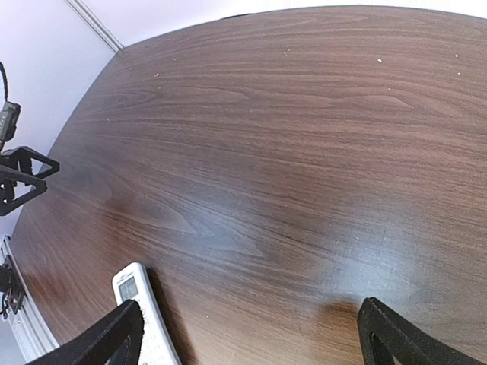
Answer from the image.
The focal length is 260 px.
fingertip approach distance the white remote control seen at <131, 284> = 0.12m
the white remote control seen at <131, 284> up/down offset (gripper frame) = 0.12m down
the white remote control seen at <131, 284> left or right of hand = left
